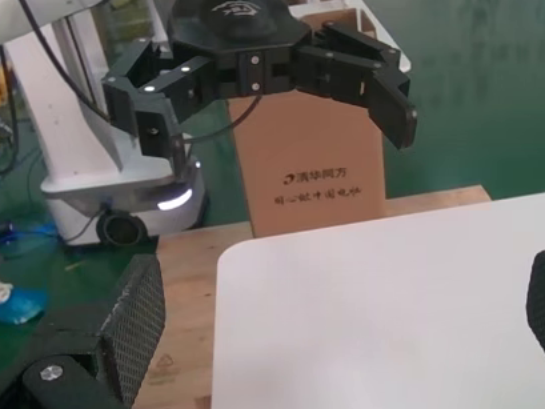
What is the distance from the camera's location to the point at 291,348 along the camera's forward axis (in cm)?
63.3

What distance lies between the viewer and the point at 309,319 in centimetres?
67.0

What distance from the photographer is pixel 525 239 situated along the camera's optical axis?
2.498 feet

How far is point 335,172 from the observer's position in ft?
5.04

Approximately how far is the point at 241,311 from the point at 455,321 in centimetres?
24.9

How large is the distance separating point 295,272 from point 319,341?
0.429ft

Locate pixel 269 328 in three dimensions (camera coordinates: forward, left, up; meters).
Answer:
(0.664, 0.002, -0.143)

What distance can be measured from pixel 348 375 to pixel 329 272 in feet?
0.57

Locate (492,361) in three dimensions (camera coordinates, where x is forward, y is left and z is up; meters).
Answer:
(0.587, -0.231, -0.165)

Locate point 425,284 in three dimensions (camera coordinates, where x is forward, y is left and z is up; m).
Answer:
(0.704, -0.190, -0.099)

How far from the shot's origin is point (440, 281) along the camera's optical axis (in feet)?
2.31

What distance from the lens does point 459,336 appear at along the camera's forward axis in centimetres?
62.5

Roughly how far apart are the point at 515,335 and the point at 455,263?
139mm

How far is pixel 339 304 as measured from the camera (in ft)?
2.25

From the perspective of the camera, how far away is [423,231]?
804mm

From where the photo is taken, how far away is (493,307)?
0.66m
